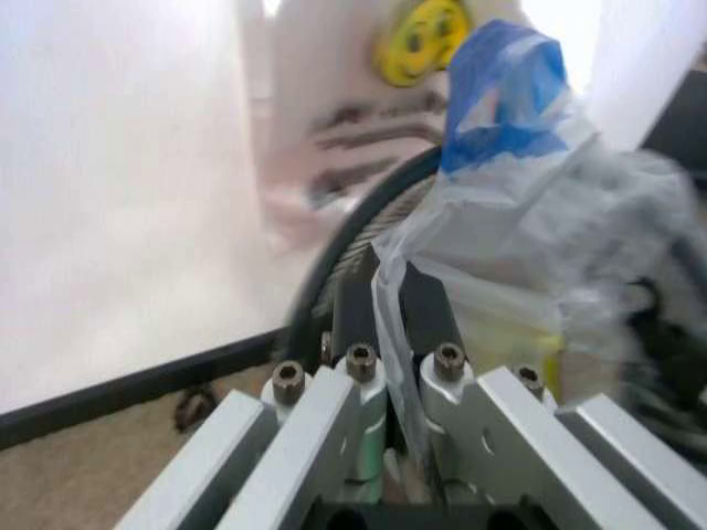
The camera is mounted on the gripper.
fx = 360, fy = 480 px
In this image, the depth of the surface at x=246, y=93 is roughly 0.30 metres.
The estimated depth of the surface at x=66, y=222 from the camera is 0.31 metres.
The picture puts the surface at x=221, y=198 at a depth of 0.36 metres.
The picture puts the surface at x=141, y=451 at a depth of 0.46 metres.
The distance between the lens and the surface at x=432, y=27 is 0.32 metres.
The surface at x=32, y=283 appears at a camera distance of 0.34 metres.
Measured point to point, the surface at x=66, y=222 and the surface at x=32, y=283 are 0.07 metres apart.
